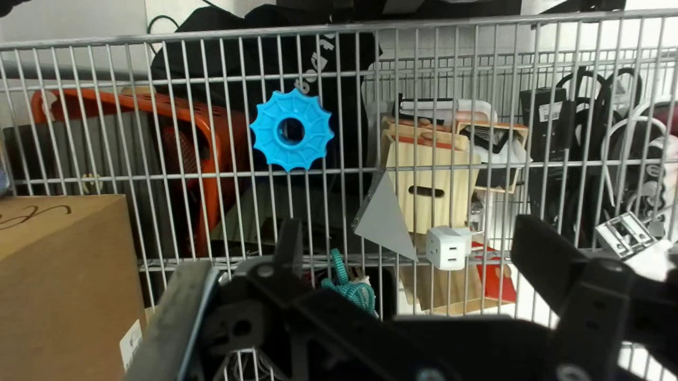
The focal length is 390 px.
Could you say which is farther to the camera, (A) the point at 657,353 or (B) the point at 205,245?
(B) the point at 205,245

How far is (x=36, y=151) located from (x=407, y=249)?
16.78 inches

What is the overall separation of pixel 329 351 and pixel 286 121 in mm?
316

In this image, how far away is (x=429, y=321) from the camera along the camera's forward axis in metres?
0.098

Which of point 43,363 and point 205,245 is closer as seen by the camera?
point 43,363

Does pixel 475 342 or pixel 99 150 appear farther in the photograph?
pixel 99 150

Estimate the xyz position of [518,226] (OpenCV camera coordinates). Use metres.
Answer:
(0.072, 0.014, 0.157)

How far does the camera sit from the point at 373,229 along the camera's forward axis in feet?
1.308

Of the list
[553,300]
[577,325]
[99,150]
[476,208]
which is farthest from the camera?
[476,208]

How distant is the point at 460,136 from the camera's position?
69.9 cm

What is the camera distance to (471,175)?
591 mm

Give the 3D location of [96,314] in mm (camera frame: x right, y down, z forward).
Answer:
(-238, 120, 380)

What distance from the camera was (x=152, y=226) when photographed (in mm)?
464

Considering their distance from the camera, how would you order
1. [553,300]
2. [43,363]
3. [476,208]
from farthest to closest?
[476,208] → [43,363] → [553,300]

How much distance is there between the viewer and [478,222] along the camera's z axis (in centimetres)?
85.1

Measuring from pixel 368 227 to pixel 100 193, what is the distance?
0.309m

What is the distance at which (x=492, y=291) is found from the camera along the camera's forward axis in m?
0.623

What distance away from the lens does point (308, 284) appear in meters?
0.112

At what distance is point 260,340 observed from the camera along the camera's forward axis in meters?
0.116

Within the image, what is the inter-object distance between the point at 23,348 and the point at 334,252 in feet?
0.901

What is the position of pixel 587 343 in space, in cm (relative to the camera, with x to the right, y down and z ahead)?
(4.9, 3.0, 7.8)

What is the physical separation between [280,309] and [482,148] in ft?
2.320

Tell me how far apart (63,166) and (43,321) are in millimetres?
196
